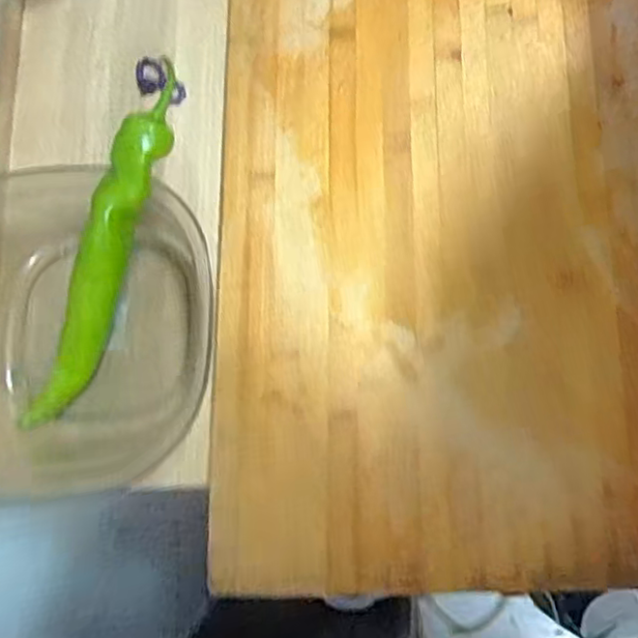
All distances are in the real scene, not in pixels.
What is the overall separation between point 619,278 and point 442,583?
25.1 cm

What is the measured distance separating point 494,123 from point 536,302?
5.73 inches

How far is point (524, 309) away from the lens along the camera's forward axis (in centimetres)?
44.7

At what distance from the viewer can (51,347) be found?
551 millimetres

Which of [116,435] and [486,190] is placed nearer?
[486,190]

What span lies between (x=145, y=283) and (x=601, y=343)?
359 millimetres

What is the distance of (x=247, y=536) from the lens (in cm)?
46.9

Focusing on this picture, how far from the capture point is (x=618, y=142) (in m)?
0.430

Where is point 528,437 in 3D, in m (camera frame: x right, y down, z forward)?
(0.156, 0.086, 0.447)

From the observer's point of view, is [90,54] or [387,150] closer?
[387,150]

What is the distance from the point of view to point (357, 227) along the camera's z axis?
464 mm

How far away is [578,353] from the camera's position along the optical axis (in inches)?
17.28

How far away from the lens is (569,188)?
43.8 cm

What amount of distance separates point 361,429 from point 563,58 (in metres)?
0.334

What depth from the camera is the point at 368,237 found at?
0.463 meters

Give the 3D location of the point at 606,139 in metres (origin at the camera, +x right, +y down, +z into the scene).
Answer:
(0.225, -0.139, 0.431)

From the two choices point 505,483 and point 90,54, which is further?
point 90,54

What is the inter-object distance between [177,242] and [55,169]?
10.1cm

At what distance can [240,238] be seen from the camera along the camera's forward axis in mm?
487

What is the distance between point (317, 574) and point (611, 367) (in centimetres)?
25.5

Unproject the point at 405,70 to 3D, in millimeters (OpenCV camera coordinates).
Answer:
(70, -202, 461)
